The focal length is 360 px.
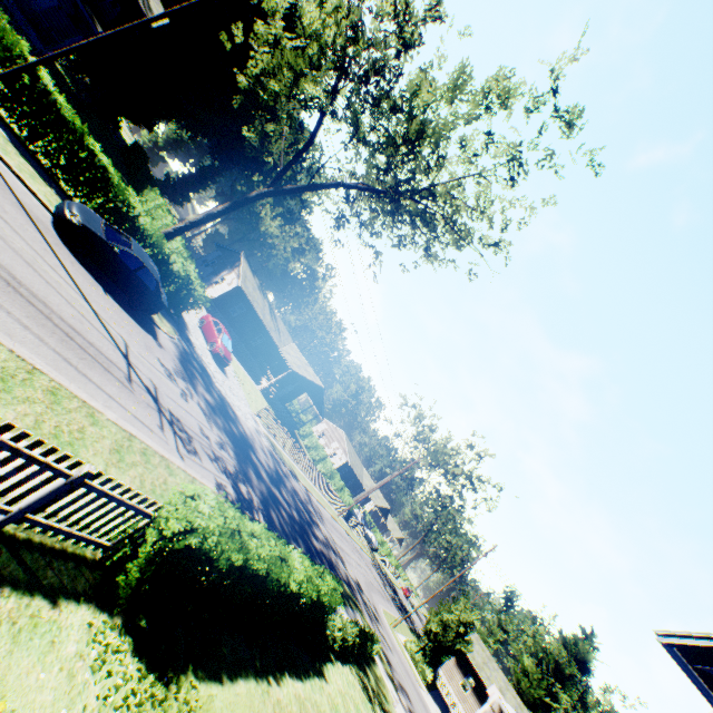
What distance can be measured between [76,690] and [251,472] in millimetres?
13395

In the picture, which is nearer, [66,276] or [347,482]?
[66,276]

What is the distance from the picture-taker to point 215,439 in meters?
15.3

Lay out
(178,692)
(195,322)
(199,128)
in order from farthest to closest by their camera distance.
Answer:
(199,128) > (195,322) > (178,692)

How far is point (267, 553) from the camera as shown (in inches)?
313

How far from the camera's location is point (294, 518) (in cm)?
2070

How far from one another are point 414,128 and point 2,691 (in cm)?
2007

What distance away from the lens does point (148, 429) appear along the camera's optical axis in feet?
33.4

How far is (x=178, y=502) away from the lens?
588cm

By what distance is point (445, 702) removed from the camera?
3612 cm

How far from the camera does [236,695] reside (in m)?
7.13

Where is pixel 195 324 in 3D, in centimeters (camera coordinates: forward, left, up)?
(2686, 1213, 239)

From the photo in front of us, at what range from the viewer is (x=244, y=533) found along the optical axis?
755cm

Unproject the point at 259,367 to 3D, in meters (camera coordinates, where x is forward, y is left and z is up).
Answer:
(45.69, 12.49, -1.36)

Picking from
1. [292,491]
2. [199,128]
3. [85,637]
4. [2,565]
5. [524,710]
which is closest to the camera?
[2,565]

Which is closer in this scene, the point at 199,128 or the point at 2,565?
the point at 2,565

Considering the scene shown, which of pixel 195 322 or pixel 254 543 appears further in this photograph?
pixel 195 322

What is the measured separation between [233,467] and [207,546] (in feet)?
33.1

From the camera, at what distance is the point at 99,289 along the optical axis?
12.8 m

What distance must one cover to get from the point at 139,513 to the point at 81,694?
2145 millimetres

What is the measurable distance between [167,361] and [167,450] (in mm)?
6028

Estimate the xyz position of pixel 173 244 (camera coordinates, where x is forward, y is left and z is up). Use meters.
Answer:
(24.72, 12.71, 7.76)

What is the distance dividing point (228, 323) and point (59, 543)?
36.7 meters
